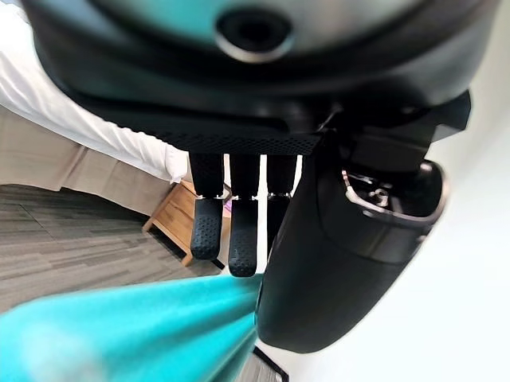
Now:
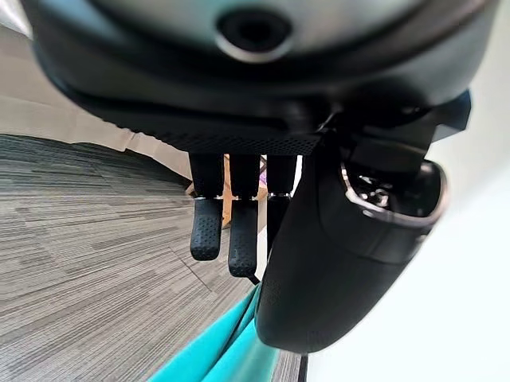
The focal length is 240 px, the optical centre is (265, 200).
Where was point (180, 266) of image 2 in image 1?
hidden
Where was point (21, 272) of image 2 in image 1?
out of view
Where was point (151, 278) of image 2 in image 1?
hidden
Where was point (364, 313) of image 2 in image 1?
on the gripper
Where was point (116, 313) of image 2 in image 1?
out of view
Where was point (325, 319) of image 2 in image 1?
on the gripper
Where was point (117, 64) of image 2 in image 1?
on the gripper
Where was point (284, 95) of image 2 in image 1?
on the gripper
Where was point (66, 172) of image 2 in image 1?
out of view
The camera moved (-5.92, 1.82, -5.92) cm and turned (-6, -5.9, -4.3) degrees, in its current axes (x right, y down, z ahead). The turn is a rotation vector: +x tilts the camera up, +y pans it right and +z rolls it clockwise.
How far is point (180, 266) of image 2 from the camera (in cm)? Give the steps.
Same point in image 1: hidden, so can't triangulate
Depth ≈ 98.0 cm
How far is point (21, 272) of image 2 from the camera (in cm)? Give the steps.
Same point in image 1: out of view, so can't triangulate
Depth ≈ 57.4 cm
